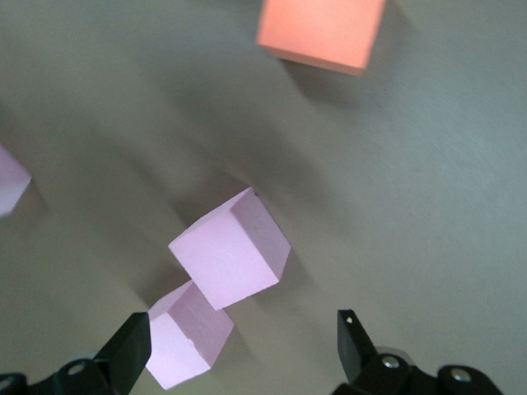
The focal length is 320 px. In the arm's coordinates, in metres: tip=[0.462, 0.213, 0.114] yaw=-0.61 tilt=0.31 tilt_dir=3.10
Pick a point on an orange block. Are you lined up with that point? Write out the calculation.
Orange block: pixel (330, 34)
Going straight down, the gripper lands at: (275, 253)
Gap right in the picture: about 0.035 m
Gap up in the picture: about 0.140 m
Picture right, in the arm's axes = (cos(yaw), sin(yaw)) = (cos(-0.61), sin(-0.61)) = (0.820, -0.573)
Picture up, in the arm's axes = (-sin(yaw), cos(yaw)) = (0.573, 0.820)
Move = gap right * picture right + gap up * picture up = 0.035 * (0.820, -0.573) + 0.140 * (0.573, 0.820) = (0.109, 0.095) m
Goal = tip + move = (0.462, 0.213) + (0.109, 0.095) = (0.571, 0.308) m
Distance to move = sqrt(0.109^2 + 0.095^2) = 0.145 m
Lined up (within 0.02 m)? 0.145 >= 0.02, so no
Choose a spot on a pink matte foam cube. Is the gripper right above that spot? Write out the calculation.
Pink matte foam cube: pixel (233, 251)
Going straight down, the gripper lands at: (275, 253)
Gap right in the picture: about -0.026 m
Gap up in the picture: about 0.005 m
Picture right, in the arm's axes = (cos(yaw), sin(yaw)) = (cos(-0.61), sin(-0.61)) = (0.820, -0.573)
Picture up, in the arm's axes = (-sin(yaw), cos(yaw)) = (0.573, 0.820)
Move = gap right * picture right + gap up * picture up = -0.026 * (0.820, -0.573) + 0.005 * (0.573, 0.820) = (-0.018, 0.019) m
Goal = tip + move = (0.462, 0.213) + (-0.018, 0.019) = (0.444, 0.232) m
Distance to move = sqrt((-0.018)^2 + 0.019^2) = 0.026 m
Lined up (within 0.02 m)? 0.026 >= 0.02, so no
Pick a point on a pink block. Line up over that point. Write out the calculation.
Pink block: pixel (189, 331)
Going straight down, the gripper lands at: (275, 253)
Gap right in the picture: about -0.071 m
Gap up in the picture: about -0.076 m
Picture right, in the arm's axes = (cos(yaw), sin(yaw)) = (cos(-0.61), sin(-0.61)) = (0.820, -0.573)
Picture up, in the arm's axes = (-sin(yaw), cos(yaw)) = (0.573, 0.820)
Move = gap right * picture right + gap up * picture up = -0.071 * (0.820, -0.573) + (-0.076) * (0.573, 0.820) = (-0.102, -0.022) m
Goal = tip + move = (0.462, 0.213) + (-0.102, -0.022) = (0.360, 0.191) m
Distance to move = sqrt((-0.102)^2 + (-0.022)^2) = 0.104 m
Lined up to begin with (within 0.02 m)? 0.104 >= 0.02, so no
